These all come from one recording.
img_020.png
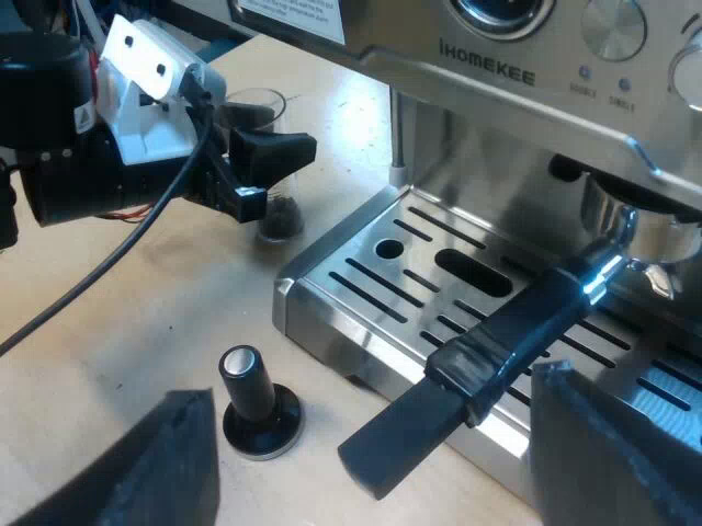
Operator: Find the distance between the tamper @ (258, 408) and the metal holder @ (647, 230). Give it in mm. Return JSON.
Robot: {"value_mm": 237}
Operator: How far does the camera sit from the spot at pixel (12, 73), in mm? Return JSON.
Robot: {"value_mm": 328}
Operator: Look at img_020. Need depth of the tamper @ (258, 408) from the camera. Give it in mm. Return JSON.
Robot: {"value_mm": 399}
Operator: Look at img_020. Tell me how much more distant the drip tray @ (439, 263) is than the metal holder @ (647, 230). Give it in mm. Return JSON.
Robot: {"value_mm": 162}
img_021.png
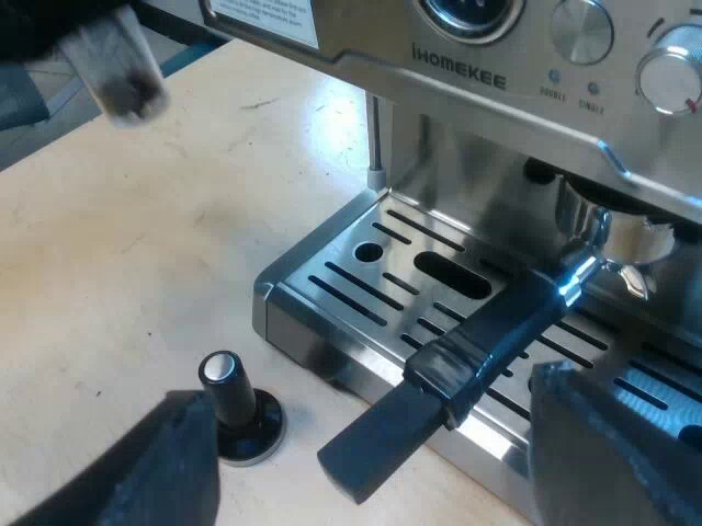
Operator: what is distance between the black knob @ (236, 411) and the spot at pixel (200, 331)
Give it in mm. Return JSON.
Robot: {"value_mm": 113}
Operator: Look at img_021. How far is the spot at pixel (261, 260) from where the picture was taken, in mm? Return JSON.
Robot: {"value_mm": 535}
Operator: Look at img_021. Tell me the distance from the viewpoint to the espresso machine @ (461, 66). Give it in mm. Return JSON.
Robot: {"value_mm": 225}
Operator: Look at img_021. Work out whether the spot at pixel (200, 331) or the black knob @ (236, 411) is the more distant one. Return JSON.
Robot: {"value": "spot at pixel (200, 331)"}
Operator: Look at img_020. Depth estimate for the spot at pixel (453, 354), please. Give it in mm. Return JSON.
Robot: {"value_mm": 256}
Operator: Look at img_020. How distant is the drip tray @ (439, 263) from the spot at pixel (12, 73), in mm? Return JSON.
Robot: {"value_mm": 262}
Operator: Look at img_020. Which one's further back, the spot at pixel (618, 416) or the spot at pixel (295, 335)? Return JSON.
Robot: {"value": "spot at pixel (295, 335)"}
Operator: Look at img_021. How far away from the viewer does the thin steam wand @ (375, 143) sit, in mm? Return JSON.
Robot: {"value_mm": 434}
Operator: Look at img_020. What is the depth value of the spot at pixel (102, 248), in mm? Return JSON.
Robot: {"value_mm": 568}
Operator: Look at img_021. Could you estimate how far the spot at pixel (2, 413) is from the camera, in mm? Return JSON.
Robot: {"value_mm": 460}
